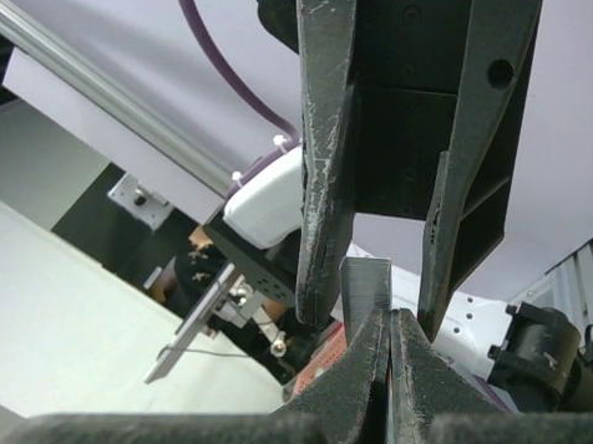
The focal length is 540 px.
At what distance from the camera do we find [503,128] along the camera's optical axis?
0.567 ft

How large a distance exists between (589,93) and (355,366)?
2.099 feet

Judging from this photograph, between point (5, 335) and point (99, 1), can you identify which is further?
point (5, 335)

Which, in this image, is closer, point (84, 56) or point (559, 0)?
point (559, 0)

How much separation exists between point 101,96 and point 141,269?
482 mm

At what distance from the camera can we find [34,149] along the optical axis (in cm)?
372.9

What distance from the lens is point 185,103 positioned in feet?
2.742

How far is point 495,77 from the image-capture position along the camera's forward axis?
162mm

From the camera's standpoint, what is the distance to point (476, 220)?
182 mm

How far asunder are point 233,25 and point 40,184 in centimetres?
322.8

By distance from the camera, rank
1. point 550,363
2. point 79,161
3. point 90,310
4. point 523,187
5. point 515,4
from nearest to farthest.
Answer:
point 515,4 → point 550,363 → point 523,187 → point 90,310 → point 79,161

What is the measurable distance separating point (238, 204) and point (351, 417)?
423mm

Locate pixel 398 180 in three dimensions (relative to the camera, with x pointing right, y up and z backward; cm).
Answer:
(3.8, 1.5, -19.8)

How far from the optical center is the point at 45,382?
295.9 cm

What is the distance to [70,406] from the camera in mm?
2920

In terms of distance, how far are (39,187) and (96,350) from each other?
1108 mm

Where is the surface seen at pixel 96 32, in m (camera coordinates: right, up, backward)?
(-0.267, 0.257, -0.821)

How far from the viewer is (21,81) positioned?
37.81 inches

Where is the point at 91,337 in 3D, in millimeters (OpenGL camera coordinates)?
(-1096, -640, -3151)

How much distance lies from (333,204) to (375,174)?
1.94 inches

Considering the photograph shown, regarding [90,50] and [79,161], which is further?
[79,161]

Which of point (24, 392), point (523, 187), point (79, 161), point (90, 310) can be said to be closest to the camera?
point (523, 187)

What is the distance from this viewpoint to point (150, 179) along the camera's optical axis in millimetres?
966
